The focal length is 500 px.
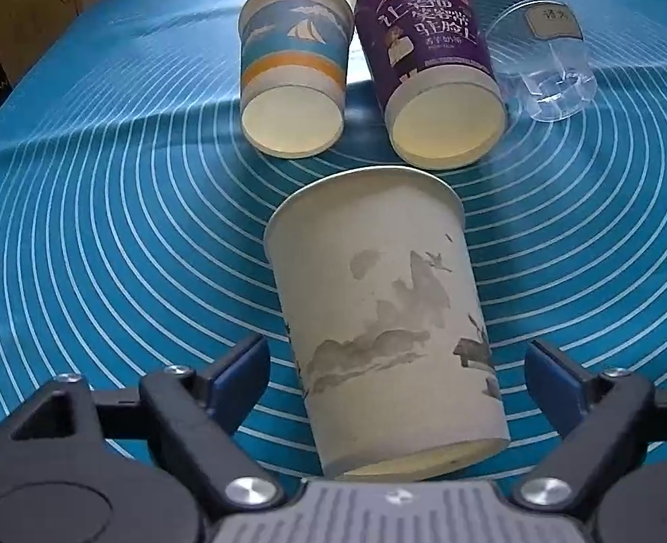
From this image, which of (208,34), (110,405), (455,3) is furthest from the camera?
(208,34)

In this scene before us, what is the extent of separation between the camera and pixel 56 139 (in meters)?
0.292

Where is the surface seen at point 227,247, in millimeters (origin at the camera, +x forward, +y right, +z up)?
(218, -47, 10)

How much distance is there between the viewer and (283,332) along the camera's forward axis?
0.616ft

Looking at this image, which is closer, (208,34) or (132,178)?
(132,178)

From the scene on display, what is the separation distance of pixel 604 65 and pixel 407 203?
0.845 feet

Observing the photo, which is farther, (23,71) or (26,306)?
(23,71)

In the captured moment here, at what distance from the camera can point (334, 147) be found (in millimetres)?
253

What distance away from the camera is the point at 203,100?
0.298m

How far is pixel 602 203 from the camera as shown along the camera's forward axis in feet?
0.687

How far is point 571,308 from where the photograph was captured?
178 millimetres

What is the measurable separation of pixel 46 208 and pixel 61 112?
114 mm

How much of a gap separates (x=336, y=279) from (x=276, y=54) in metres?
0.144

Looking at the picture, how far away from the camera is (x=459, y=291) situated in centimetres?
12.4

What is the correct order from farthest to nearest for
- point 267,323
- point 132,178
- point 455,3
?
point 132,178
point 455,3
point 267,323

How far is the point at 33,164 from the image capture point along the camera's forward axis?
28.2 cm

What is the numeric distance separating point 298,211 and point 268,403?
0.072 metres

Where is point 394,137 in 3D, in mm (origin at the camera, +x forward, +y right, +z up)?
(219, 27, 60)

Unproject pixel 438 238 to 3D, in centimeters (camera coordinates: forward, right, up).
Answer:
(12.9, 2.7, 0.9)

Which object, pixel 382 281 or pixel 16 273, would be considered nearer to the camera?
pixel 382 281

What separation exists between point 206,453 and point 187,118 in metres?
0.252

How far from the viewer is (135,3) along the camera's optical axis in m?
0.459

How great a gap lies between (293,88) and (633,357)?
182 millimetres
